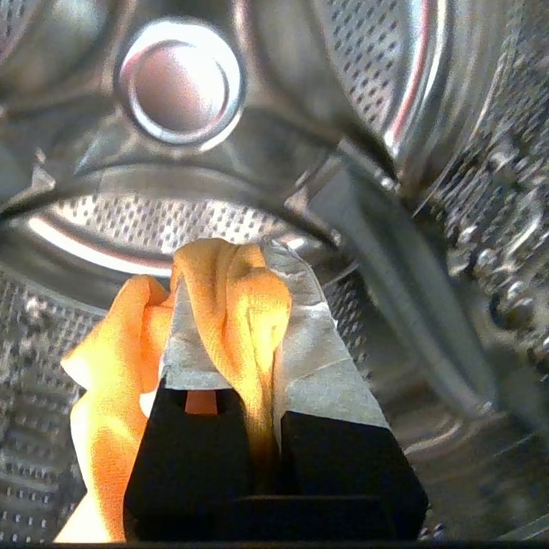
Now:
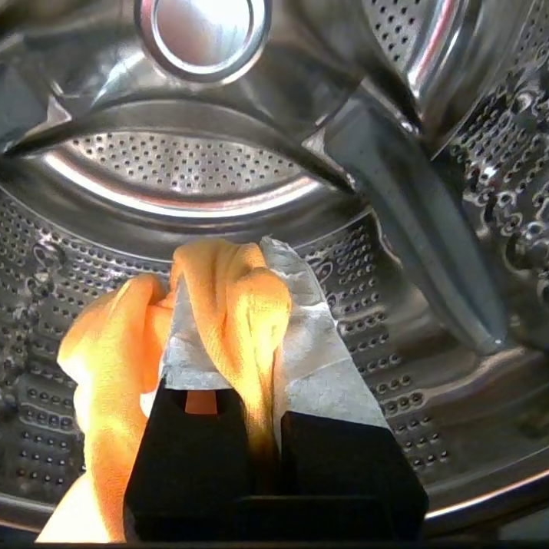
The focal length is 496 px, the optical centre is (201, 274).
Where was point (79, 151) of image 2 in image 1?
[63, 215]
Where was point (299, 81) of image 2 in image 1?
[278, 142]
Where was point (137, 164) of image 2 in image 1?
[122, 226]
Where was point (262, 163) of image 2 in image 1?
[246, 222]
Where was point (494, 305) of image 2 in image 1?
[480, 367]
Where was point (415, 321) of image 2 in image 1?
[400, 382]
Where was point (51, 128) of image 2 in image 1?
[34, 194]
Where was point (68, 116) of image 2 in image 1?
[52, 182]
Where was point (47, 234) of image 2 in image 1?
[32, 298]
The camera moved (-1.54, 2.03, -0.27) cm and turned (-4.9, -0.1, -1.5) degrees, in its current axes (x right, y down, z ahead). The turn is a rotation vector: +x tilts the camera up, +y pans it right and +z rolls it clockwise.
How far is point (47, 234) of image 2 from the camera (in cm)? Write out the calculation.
Same point in image 1: (32, 298)
Lens distortion: small
With the camera's turn undone = (32, 298) rotated by (4.9, 0.1, 1.5) degrees = (33, 251)
Shift in y = 251 - 234 = 17 px
Pixels from centre = 251 - 274 = -23 px
Depth = (focal length · move down - pixels from centre · move ahead) / shift = (496 · 2.03 - (-23) · (-0.27)) / 17 = (1006.88 - 6.21) / 17 = 1000.67 / 17 = 58.9 cm
